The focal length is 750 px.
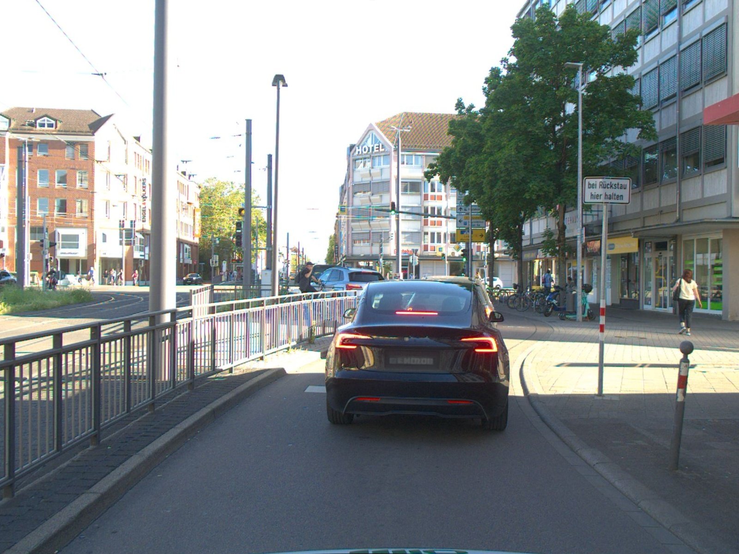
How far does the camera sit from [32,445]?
483 centimetres

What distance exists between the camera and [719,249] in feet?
96.9

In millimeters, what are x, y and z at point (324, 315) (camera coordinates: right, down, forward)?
(-917, 747, 15091)

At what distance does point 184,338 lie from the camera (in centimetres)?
844

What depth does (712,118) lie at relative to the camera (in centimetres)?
955

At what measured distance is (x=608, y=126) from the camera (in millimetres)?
27358

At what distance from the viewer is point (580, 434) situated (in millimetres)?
7301

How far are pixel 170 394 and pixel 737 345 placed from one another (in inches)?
572

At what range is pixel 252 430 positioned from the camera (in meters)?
7.21

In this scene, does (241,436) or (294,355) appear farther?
(294,355)

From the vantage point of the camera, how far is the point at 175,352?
8.08 metres

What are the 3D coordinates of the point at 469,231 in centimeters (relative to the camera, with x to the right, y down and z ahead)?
(655, -289, 4915)

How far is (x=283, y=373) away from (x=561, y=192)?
21712mm

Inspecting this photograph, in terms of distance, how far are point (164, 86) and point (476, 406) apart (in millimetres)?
5822

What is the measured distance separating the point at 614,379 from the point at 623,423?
3.43 metres

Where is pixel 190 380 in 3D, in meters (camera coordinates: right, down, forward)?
(-2.10, 1.16, 8.73)

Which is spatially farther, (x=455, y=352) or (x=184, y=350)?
(x=184, y=350)

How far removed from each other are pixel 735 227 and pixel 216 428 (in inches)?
912

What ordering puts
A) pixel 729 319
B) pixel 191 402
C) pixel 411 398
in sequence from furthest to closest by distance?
1. pixel 729 319
2. pixel 191 402
3. pixel 411 398

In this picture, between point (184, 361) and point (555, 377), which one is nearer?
point (184, 361)

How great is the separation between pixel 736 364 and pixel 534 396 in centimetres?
566

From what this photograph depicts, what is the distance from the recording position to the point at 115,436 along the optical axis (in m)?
6.35

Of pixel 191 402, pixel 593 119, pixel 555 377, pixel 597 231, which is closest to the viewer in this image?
pixel 191 402
